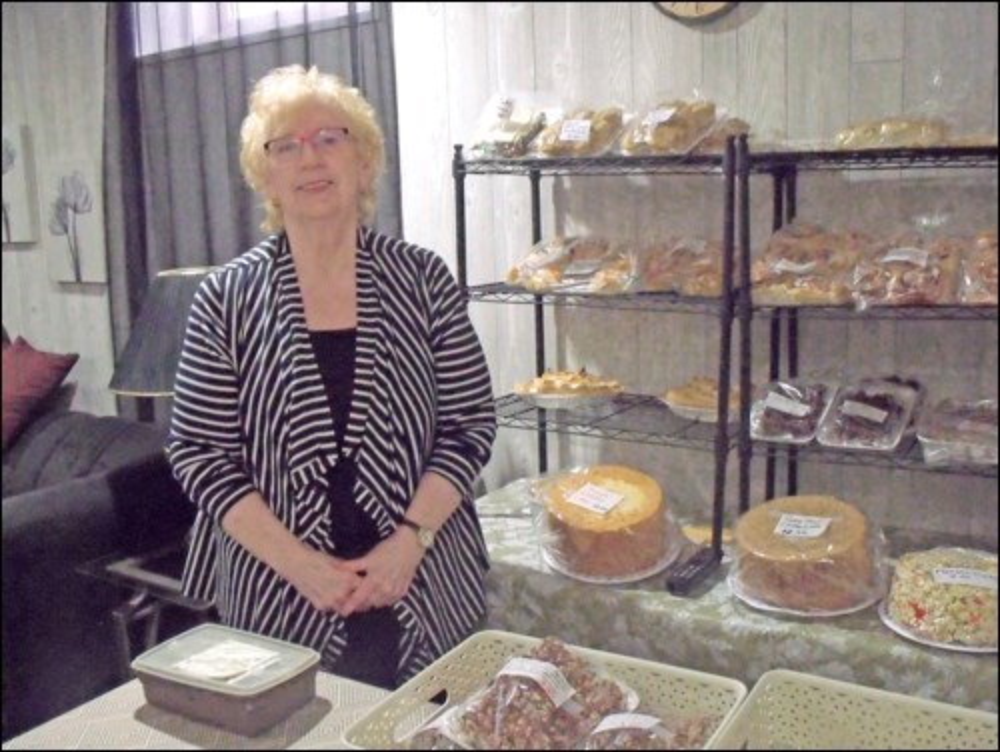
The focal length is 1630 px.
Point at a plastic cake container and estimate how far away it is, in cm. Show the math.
Position in the image: (229, 677)
Endpoints: (133, 669), (315, 683)
Size in the image = √((315 − 133)² + (683 − 669)²) = 183 px
Real size ≈ 26.2 cm
Distance = focal length × real size / size in the image = 1630 × 26.2 / 183 = 233.4 cm
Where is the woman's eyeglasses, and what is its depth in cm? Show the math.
Position in the image: (299, 145)
Endpoints: (265, 151), (349, 133)
Size in the image = √((349 − 265)² + (151 − 133)²) = 86 px
Real size ≈ 13.3 cm
Distance = focal length × real size / size in the image = 1630 × 13.3 / 86 = 252.1 cm
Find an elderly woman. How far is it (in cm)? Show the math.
Position in the image: (331, 409)
Endpoints: (301, 67), (361, 679)
Size in the image = √((361 − 301)² + (679 − 67)²) = 615 px
Real size ≈ 97.0 cm
Distance = focal length × real size / size in the image = 1630 × 97.0 / 615 = 257.1 cm
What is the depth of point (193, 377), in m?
2.573
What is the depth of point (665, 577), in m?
2.821
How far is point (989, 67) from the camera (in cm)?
205.1
